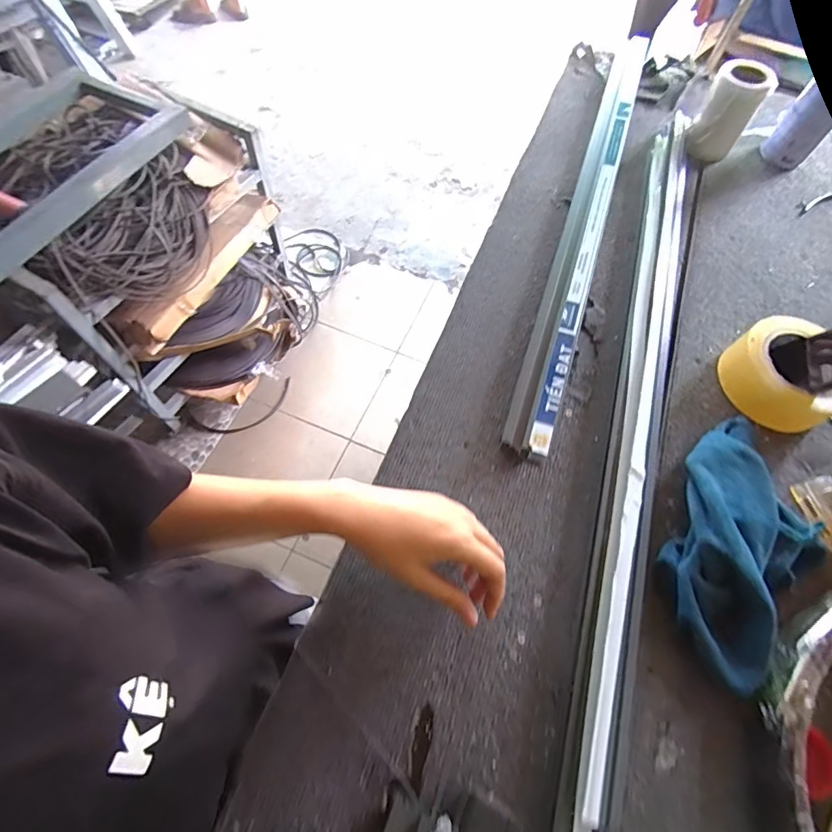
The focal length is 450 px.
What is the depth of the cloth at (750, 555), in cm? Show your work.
Edge pixels: (736, 417), (749, 696)
Physical span: about 25.3 cm
Span in the image = sqrt((749 - 736)^2 + (696 - 417)^2) = 279 px
Depth = focal length * physical span / span in the image = 450 * 25.3 / 279 = 40.8 cm
